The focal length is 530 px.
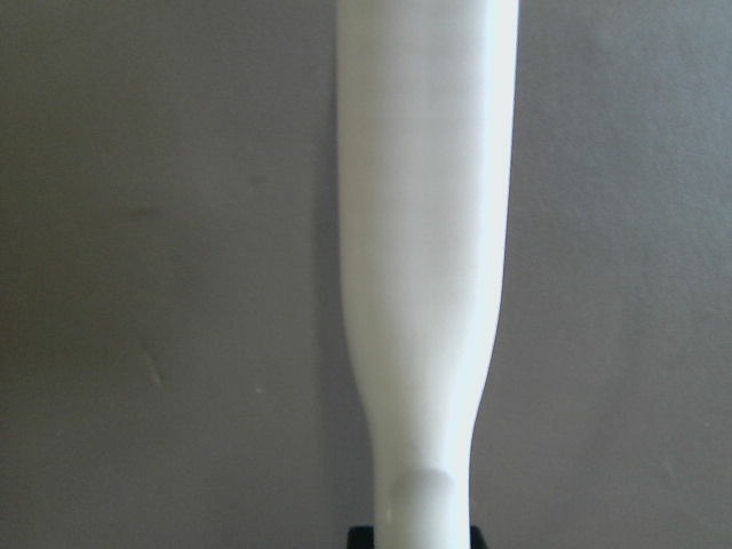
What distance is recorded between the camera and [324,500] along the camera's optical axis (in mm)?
234

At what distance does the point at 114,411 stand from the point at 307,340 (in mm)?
89

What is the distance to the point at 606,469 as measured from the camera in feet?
0.76

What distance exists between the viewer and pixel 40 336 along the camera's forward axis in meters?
0.22

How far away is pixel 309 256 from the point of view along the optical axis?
21.8 cm

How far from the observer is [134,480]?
0.23m

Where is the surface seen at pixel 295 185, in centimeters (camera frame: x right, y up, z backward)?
(-2.9, 3.5, -21.4)

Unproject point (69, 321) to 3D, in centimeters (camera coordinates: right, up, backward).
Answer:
(-12.5, -2.1, -22.2)

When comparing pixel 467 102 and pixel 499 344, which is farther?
pixel 499 344

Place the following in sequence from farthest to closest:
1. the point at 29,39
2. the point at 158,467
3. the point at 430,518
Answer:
the point at 158,467, the point at 29,39, the point at 430,518

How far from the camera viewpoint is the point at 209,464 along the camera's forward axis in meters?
0.23

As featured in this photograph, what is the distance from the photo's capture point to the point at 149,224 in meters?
0.21

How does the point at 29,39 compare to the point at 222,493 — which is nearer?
the point at 29,39

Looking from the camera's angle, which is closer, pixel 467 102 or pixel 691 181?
pixel 467 102

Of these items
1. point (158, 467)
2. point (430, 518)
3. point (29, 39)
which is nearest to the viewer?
point (430, 518)

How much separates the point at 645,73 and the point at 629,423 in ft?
0.48

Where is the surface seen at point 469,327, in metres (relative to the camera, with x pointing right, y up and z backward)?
(0.028, -0.015, -0.146)

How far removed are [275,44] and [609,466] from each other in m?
0.23

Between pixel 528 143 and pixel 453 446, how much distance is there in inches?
5.00

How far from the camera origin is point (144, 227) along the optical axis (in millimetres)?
215

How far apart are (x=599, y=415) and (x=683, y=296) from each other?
0.202ft

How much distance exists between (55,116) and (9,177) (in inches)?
1.25

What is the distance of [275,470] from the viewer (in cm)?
23.2
